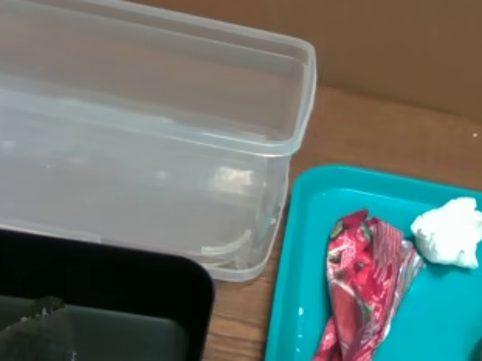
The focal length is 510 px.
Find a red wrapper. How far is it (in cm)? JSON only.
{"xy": [372, 257], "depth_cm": 33.7}
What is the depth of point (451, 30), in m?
0.578
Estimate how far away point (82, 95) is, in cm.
45.5
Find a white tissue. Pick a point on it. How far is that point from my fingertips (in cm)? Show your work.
Where the fingertips would meet: at (309, 326), depth ≈ 9.5 cm
White tissue: at (448, 230), depth ≈ 36.4 cm
Forward = object depth - fingertip depth = 36.4 - 9.5 = 26.9 cm
Right of the fingertips ≈ 9.8 cm
Down from the fingertips ≈ 2.5 cm
Total distance = √(forward² + right² + down²) = √(26.9² + 9.8² + 2.5²) = 28.7 cm
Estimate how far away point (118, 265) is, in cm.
26.4
